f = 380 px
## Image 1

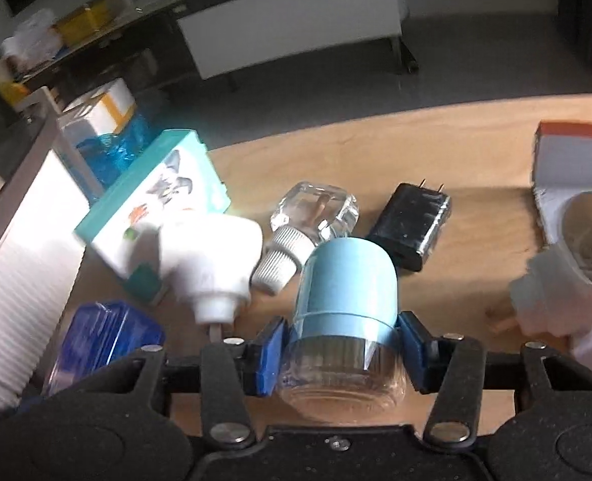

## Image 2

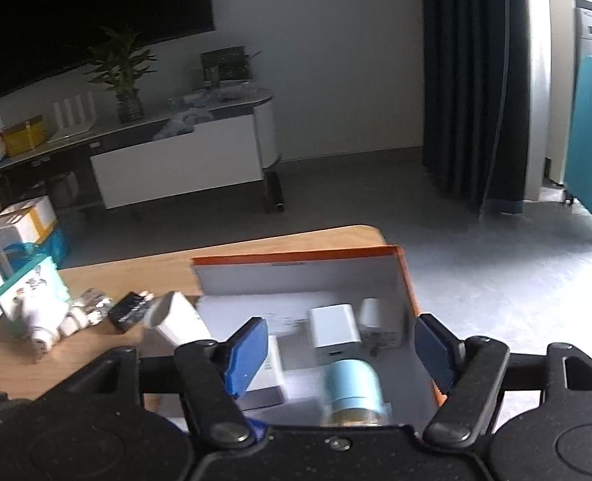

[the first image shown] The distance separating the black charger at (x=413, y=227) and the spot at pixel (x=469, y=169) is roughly 8.3 centimetres.
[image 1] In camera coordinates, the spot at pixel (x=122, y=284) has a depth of 21.8 centimetres.
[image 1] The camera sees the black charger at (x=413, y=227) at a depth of 19.3 centimetres.
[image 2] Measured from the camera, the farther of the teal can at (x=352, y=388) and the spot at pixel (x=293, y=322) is the spot at pixel (x=293, y=322).
